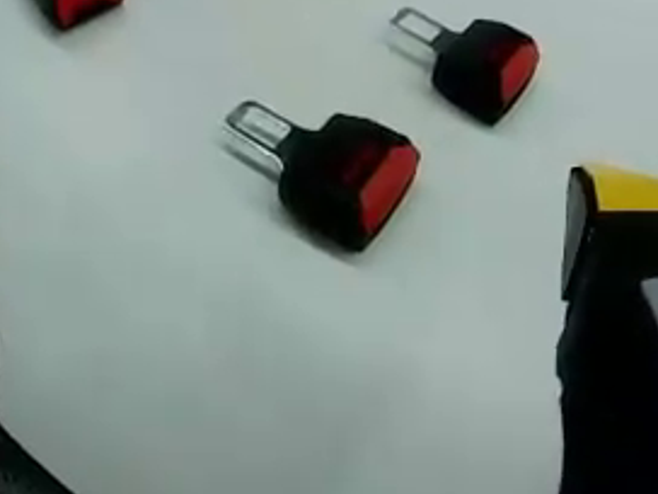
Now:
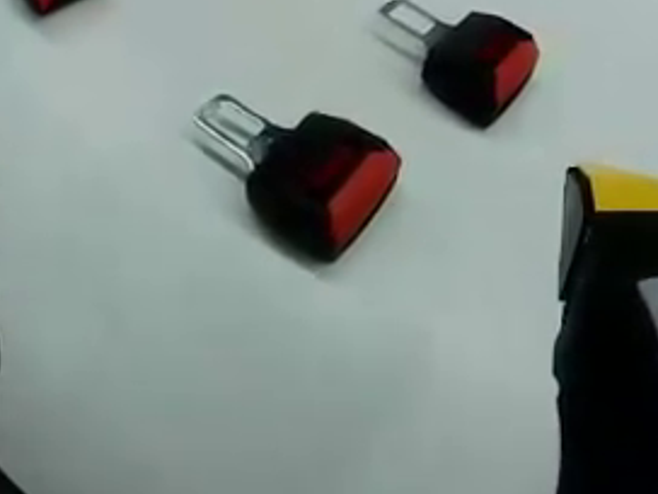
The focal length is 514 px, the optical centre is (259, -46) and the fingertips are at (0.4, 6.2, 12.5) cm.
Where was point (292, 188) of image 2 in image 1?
[326, 182]
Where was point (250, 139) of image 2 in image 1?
[277, 141]
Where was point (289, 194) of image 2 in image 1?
[324, 188]
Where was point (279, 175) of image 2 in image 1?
[309, 172]
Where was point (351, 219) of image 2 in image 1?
[379, 210]
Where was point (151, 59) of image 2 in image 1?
[174, 70]
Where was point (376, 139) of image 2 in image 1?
[397, 136]
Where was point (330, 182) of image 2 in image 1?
[359, 176]
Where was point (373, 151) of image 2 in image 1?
[396, 146]
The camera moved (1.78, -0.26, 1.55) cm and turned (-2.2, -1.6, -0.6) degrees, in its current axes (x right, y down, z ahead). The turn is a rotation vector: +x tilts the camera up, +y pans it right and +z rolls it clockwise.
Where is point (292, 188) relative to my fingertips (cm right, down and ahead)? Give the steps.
Same point in image 1: (326, 182)
Lens distortion: significant, but it mostly cancels in the depth
Corrected for the turn = (326, 182) rotated by (2.2, 1.6, 0.6) degrees = (337, 160)
Shift in x = 337 - 292 = 45 px
Pixels from centre = 337 - 259 = 78 px
Depth = (focal length · move right - pixels from centre · move ahead) / shift = (514 · 1.78 - 78 · 1.55) / 45 = (914.92 - 120.9) / 45 = 794.02 / 45 = 17.6 cm
Right of the camera ≈ 1.2 cm
Down from the camera ≈ 8.7 cm
Offset = (right, down, depth) - fingertips = (1.2, 8.7, 17.6) - (0.4, 6.2, 12.5) = (0.8, 2.5, 5.1) cm
Between the fingers? no
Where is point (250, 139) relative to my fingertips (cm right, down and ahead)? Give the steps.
Same point in image 1: (277, 141)
Lens distortion: small
Corrected for the turn = (277, 141) rotated by (2.2, 1.6, 0.6) degrees = (289, 119)
Shift in x = 289 - 250 = 39 px
Pixels from centre = 289 - 259 = 30 px
Depth = (focal length · move right - pixels from centre · move ahead) / shift = (514 · 1.78 - 30 · 1.55) / 39 = (914.92 - 46.5) / 39 = 868.42 / 39 = 22.3 cm
Right of the camera ≈ -0.4 cm
Down from the camera ≈ 8.4 cm
Offset = (right, down, depth) - fingertips = (-0.4, 8.4, 22.3) - (0.4, 6.2, 12.5) = (-0.8, 2.2, 9.8) cm
Between the fingers? no
